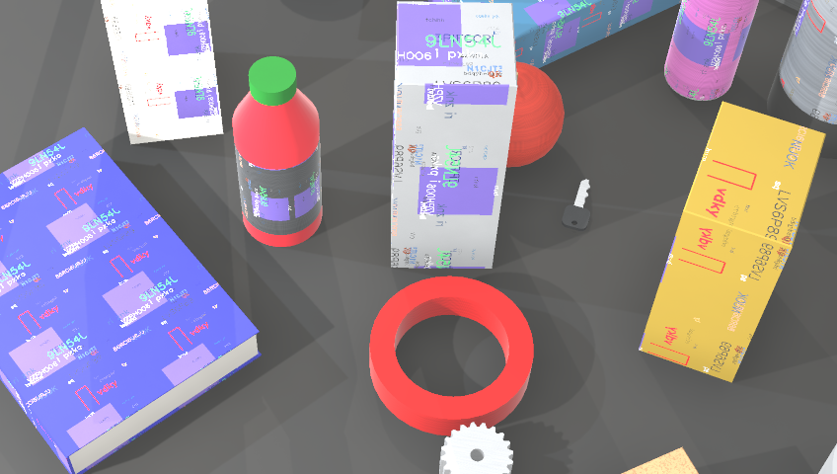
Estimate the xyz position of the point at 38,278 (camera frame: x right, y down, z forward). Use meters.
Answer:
(-0.254, 0.028, 0.979)

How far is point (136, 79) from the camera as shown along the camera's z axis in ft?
3.365

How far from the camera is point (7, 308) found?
0.966m

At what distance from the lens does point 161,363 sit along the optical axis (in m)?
0.947

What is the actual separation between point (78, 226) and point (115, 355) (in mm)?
107

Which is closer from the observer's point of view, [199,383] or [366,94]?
[199,383]

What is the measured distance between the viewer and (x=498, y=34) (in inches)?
35.03

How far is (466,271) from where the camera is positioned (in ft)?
3.389

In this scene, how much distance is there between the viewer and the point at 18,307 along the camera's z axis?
96.7cm

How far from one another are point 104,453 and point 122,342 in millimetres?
72

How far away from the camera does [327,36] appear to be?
3.774 ft

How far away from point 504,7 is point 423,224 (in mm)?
165

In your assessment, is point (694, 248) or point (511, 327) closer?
point (694, 248)

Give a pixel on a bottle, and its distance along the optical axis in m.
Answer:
(277,156), 0.951 m

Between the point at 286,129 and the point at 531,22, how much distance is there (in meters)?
0.247

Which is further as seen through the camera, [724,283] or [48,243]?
[48,243]

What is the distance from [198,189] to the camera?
1.064m

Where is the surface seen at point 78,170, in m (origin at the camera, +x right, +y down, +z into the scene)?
(-0.238, -0.047, 1.030)
